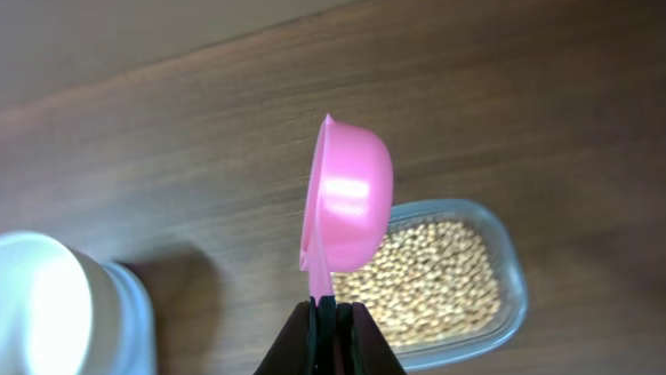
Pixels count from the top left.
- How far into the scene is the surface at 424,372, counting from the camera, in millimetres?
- Maybe 333 millimetres.
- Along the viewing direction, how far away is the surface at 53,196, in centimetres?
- Approximately 45.6 centimetres.
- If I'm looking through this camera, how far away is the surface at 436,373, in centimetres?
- Roughly 33.0 centimetres from the viewpoint.
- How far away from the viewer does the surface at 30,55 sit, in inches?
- The camera is 17.4 inches from the surface at 30,55.
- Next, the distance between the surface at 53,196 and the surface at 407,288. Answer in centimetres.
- I'd say 44.2 centimetres.
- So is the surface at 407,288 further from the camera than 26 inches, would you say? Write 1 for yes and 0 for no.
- 0
